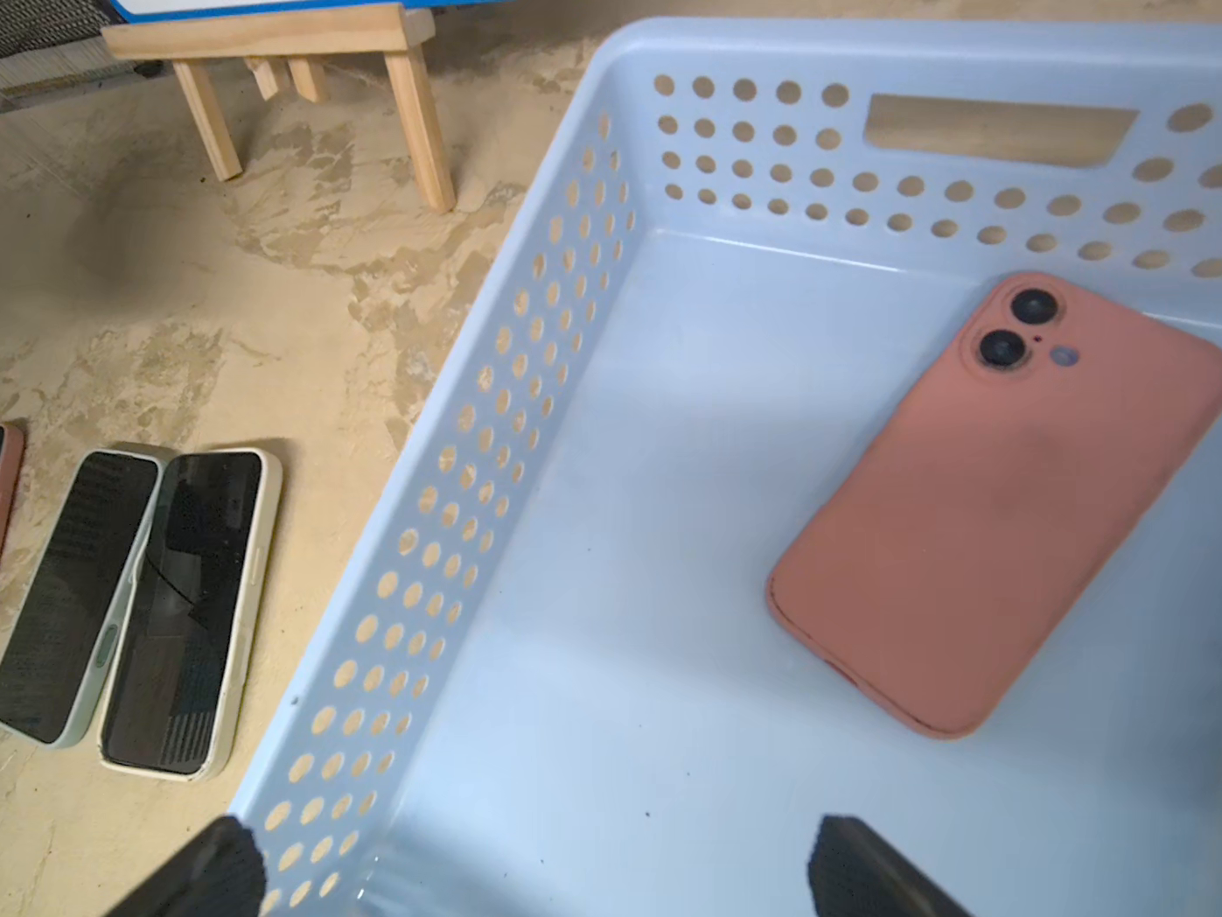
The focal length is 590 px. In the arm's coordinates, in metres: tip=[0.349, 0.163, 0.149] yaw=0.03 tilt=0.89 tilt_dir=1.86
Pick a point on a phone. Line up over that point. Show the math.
Phone: at (995, 508)
Where the gripper would land: (648, 816)
Gap right in the image ≈ 0.124 m
Gap up in the image ≈ 0.090 m
Image right, in the arm's axes = (cos(yaw), sin(yaw)) = (cos(0.03), sin(0.03)) = (1.000, 0.030)
Image up, in the arm's axes = (-sin(yaw), cos(yaw)) = (-0.030, 1.000)
Move = gap right · image right + gap up · image up = 0.124 · (1.000, 0.030) + 0.090 · (-0.030, 1.000) = (0.121, 0.094) m
New position = tip + move = (0.349, 0.163) + (0.121, 0.094) = (0.470, 0.257) m
Distance to move = √(0.121² + 0.094²) = 0.153 m
Lined up already (within 0.02 m)? 0.153 ≥ 0.02, so no
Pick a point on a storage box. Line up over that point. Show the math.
Storage box: at (750, 164)
Where the gripper would land: (648, 816)
Gap right in the image ≈ 0.062 m
Gap up in the image ≈ 0.218 m
Image right, in the arm's axes = (cos(yaw), sin(yaw)) = (cos(0.03), sin(0.03)) = (1.000, 0.030)
Image up, in the arm's axes = (-sin(yaw), cos(yaw)) = (-0.030, 1.000)
Move = gap right · image right + gap up · image up = 0.062 · (1.000, 0.030) + 0.218 · (-0.030, 1.000) = (0.055, 0.220) m
New position = tip + move = (0.349, 0.163) + (0.055, 0.220) = (0.404, 0.383) m
Distance to move = √(0.055² + 0.220²) = 0.227 m
Lined up already (within 0.02 m)? 0.227 ≥ 0.02, so no
